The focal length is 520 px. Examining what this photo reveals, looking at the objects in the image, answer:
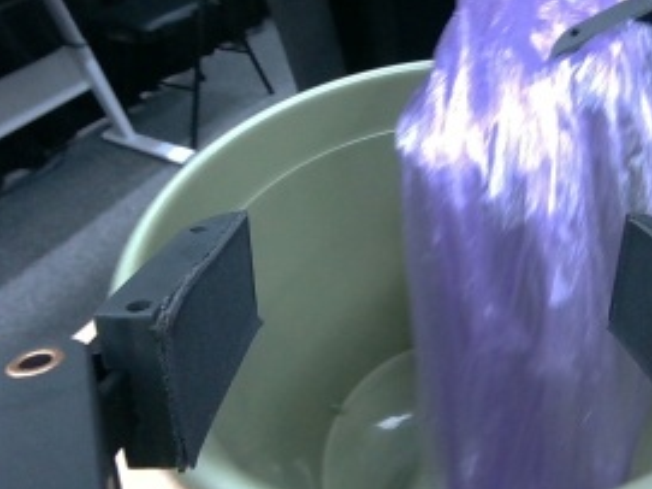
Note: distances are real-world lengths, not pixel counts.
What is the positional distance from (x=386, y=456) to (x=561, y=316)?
0.626 feet

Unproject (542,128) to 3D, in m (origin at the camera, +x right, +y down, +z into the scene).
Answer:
(0.066, -0.035, 0.153)

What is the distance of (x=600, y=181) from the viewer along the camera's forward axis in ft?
0.470

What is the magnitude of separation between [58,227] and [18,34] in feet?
2.207

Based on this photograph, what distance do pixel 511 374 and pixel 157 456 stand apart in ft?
0.355

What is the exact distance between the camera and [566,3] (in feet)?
0.631

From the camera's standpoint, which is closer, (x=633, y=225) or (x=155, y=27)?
(x=633, y=225)

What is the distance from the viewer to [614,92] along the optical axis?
0.143 meters

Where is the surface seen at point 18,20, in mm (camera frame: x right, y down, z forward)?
(-1003, -739, 1842)

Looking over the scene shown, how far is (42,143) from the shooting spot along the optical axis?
2052 millimetres

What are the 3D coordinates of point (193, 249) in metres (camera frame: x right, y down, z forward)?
(-0.021, 0.001, 0.089)

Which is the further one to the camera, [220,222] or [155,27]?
[155,27]

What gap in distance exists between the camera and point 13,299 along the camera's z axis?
154.5 centimetres

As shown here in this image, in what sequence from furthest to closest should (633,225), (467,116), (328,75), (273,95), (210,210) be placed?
(273,95)
(328,75)
(210,210)
(467,116)
(633,225)

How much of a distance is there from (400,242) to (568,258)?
0.156 metres

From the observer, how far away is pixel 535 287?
0.144 meters

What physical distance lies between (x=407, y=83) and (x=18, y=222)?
187.6 centimetres

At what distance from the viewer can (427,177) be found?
0.160m

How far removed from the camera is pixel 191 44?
7.393 ft

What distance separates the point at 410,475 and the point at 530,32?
0.774ft

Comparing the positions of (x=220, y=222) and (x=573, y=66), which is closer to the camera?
(x=220, y=222)

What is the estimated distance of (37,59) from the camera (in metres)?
1.923

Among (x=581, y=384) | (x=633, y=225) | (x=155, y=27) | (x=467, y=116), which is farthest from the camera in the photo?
(x=155, y=27)
